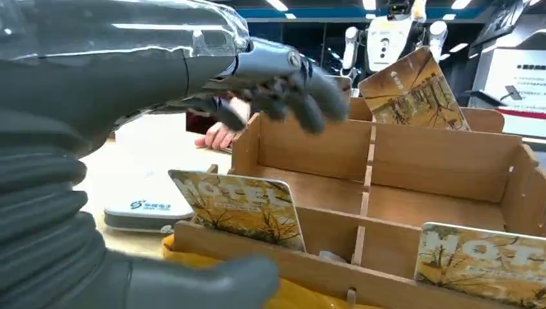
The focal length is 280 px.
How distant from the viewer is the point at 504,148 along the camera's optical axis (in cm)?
19.1

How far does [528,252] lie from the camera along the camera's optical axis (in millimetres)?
86

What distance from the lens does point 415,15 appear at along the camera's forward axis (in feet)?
5.742

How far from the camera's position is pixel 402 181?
22.1 centimetres

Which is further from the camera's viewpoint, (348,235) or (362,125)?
(362,125)

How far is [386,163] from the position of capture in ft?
0.721

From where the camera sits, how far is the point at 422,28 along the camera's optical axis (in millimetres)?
1746

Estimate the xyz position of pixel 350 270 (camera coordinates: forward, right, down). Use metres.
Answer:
(0.120, 0.032, 0.050)

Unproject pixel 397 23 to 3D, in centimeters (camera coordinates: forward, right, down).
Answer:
(174.7, 76.6, -84.7)

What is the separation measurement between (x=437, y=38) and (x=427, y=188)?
6.023 feet

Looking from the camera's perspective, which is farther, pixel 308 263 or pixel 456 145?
pixel 456 145

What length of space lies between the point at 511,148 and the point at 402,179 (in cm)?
7.4

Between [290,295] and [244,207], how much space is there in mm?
48

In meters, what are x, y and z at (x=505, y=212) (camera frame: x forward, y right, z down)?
(0.189, 0.159, 0.040)

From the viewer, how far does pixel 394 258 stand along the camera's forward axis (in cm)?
13.9

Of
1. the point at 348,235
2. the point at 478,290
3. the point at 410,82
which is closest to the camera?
the point at 478,290

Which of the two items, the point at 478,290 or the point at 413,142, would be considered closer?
the point at 478,290

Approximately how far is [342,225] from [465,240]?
0.060m

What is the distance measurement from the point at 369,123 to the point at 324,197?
6.8 cm

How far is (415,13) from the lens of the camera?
1751mm

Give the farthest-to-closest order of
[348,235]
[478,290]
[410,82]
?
[410,82] > [348,235] > [478,290]

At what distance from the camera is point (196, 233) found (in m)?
0.143

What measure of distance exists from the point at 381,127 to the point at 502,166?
0.088 meters
